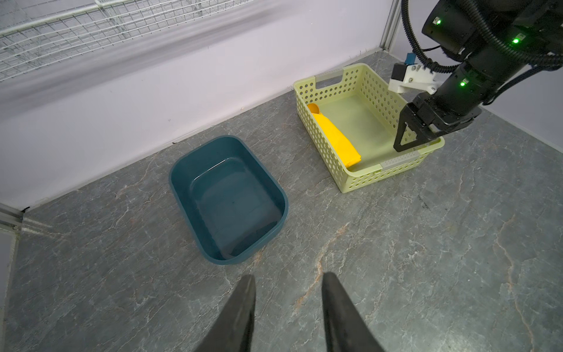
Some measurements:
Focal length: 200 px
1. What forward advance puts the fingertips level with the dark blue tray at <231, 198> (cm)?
roughly 30.2 centimetres
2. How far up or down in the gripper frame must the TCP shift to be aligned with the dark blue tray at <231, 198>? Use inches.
6.0 inches down
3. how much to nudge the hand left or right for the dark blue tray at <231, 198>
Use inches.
4.4 inches to the left
